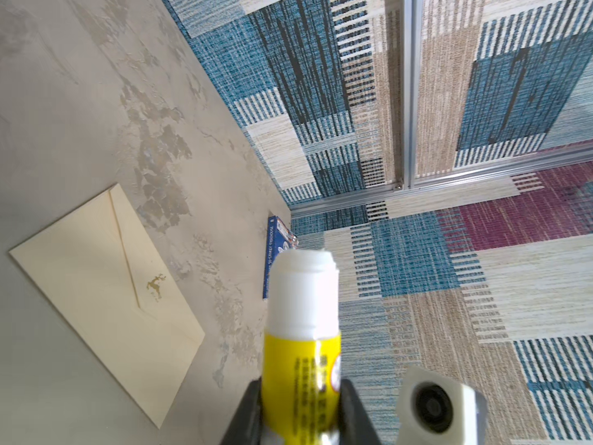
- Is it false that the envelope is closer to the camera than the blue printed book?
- No
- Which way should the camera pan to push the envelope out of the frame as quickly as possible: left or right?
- Right
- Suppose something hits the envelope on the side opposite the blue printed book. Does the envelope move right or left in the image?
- Right
